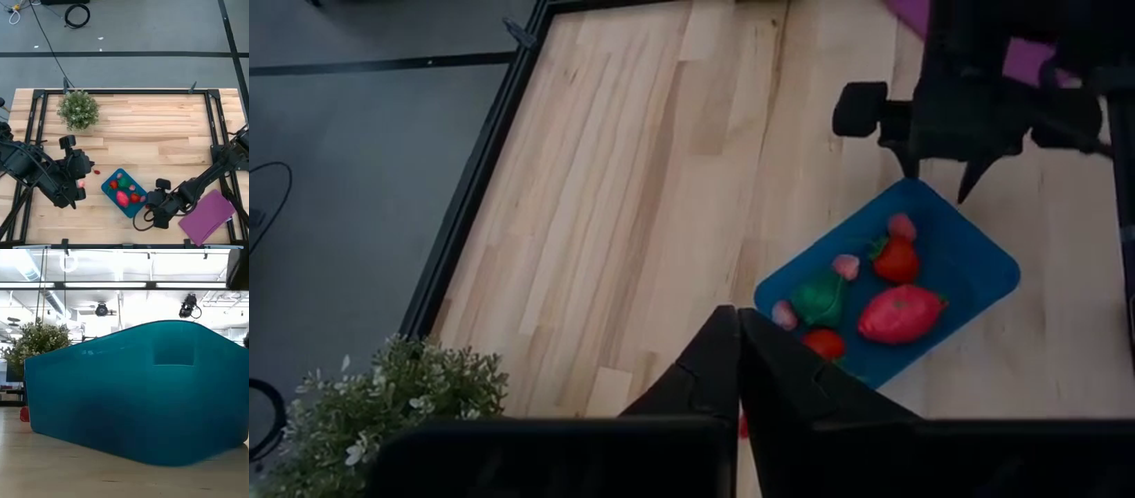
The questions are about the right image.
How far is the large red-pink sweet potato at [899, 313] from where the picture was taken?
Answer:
Measured from the camera, the large red-pink sweet potato at [899, 313] is 38.2cm away.
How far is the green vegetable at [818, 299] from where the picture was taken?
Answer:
Measured from the camera, the green vegetable at [818, 299] is 40.7cm away.
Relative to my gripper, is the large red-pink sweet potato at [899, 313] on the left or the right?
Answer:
The large red-pink sweet potato at [899, 313] lies to the gripper's right.
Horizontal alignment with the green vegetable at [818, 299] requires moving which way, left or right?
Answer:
In this image, the green vegetable at [818, 299] sits on the gripper's right.
